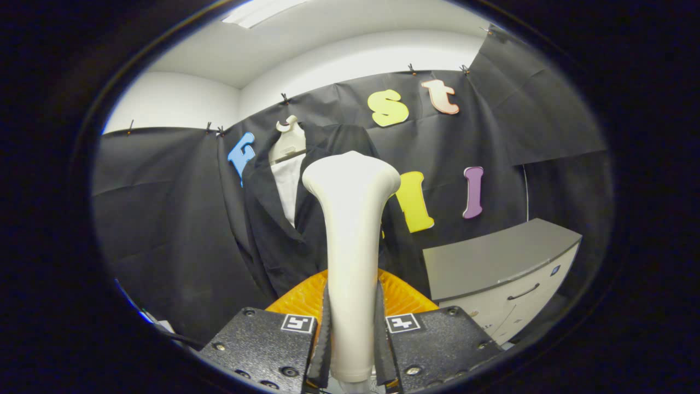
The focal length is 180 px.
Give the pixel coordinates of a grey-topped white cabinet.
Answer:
[503, 268]

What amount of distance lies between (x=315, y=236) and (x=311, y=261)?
0.244 ft

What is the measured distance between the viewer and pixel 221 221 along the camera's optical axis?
82.1 centimetres

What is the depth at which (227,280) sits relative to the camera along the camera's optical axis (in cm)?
70.2

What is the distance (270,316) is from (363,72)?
124.2 centimetres

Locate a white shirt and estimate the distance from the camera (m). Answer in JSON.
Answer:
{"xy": [288, 189], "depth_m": 0.431}

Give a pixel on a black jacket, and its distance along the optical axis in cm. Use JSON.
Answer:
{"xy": [273, 230], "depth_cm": 41.7}

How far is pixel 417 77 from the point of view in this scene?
74.6 centimetres

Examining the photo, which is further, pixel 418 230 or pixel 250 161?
pixel 418 230

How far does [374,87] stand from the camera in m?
0.800

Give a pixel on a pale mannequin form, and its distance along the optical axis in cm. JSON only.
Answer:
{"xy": [289, 139], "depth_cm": 45.0}

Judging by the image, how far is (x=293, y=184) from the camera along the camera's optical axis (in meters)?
0.427

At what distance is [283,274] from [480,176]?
980 mm

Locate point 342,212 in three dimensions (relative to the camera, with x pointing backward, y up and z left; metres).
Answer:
(-0.133, -0.011, 0.009)

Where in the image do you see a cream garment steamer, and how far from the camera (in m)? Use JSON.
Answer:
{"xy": [351, 241], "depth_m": 0.120}

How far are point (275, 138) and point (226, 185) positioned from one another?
73.8 centimetres

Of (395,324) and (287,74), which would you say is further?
(287,74)

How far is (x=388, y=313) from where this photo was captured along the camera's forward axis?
2.86 inches

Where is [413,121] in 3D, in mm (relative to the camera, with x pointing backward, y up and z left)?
(-783, 456, -296)

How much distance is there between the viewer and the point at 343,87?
0.841 metres

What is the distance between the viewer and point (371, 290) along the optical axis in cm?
10.0

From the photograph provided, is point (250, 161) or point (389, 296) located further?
point (250, 161)
